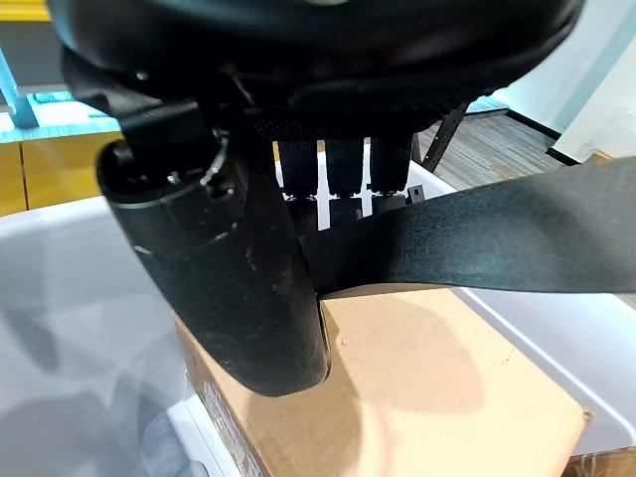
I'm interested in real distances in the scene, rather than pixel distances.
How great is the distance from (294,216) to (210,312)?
6.7 centimetres

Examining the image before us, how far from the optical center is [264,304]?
0.080 meters

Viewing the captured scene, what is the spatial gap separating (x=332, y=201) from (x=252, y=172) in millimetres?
81

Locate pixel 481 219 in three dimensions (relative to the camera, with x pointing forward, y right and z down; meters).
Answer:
(0.073, 0.040, -0.007)

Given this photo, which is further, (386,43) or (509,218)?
(509,218)

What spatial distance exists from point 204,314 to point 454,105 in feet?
0.253

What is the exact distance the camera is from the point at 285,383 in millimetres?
111

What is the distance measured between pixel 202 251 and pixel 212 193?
0.014 m

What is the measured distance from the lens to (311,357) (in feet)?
0.349

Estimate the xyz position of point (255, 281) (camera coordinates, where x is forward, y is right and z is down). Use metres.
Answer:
(0.074, -0.015, 0.008)

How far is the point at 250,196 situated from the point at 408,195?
0.337 ft

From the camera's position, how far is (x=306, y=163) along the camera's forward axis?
4.90 inches

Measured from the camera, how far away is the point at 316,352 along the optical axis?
0.353 ft

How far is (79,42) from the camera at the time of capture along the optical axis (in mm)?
47

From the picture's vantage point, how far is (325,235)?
10.7 cm

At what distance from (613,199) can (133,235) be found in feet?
0.314

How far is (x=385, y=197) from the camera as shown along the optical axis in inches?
5.27

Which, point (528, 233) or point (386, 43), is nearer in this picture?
point (386, 43)

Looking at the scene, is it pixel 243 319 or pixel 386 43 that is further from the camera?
pixel 243 319

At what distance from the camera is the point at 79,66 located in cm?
5.1

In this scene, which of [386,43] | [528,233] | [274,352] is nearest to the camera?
[386,43]

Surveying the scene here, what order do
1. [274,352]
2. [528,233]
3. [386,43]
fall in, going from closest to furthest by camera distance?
[386,43] → [528,233] → [274,352]

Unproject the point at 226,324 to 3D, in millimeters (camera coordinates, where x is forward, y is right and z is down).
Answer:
(82, -25, 21)
